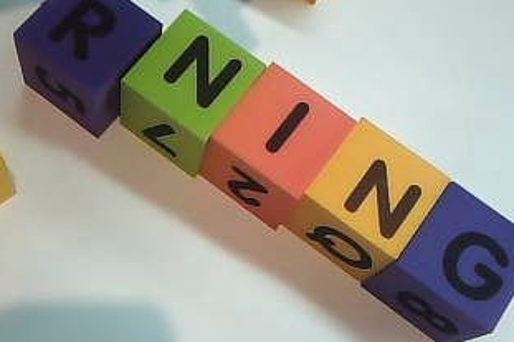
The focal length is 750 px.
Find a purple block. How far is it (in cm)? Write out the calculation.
Position in the image: (453, 283)
Edge pixels: (413, 237), (506, 305)
Size in pixels = sqrt((506 - 413)^2 + (305 - 237)^2) = 115 px
Physical size: about 4.8 cm
Depth = focal length * physical size / size in pixels = 750 * 4.8 / 115 = 31.3 cm
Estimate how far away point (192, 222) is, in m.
0.381
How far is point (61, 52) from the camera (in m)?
0.345
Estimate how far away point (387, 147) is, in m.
0.335
